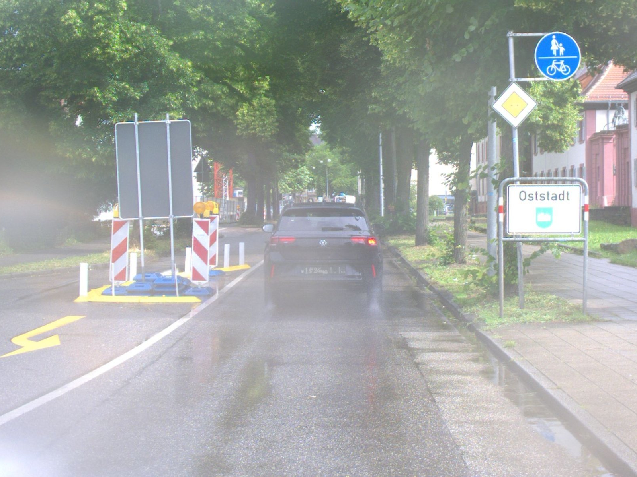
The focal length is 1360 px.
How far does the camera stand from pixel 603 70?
1962cm

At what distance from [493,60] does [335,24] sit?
3221 centimetres

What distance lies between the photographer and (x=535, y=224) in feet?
53.8

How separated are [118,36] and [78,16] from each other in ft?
12.9

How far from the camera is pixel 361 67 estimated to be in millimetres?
56992

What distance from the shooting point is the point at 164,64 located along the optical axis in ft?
130

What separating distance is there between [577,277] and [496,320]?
26.9 feet

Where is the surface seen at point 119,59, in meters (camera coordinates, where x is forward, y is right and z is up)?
(37.80, -5.52, 4.94)

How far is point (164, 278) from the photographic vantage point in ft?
75.0

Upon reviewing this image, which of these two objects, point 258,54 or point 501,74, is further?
point 258,54

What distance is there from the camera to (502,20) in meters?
18.5

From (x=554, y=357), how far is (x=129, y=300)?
956 centimetres

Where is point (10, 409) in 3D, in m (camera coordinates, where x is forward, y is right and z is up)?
(10.16, -2.28, -1.27)

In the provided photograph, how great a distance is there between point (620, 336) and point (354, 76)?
1699 inches

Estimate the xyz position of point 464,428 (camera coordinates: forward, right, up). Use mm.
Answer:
(9547, 1017, -1325)

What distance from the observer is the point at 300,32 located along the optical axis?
5096 centimetres

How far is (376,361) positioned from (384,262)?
1391 mm

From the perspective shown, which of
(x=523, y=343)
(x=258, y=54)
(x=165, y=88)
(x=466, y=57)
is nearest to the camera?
(x=523, y=343)

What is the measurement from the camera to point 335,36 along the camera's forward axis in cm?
5034

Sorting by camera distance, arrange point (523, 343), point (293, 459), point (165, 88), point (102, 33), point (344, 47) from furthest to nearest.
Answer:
point (344, 47), point (165, 88), point (102, 33), point (523, 343), point (293, 459)

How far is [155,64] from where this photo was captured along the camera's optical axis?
130 ft

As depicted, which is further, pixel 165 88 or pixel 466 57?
pixel 165 88
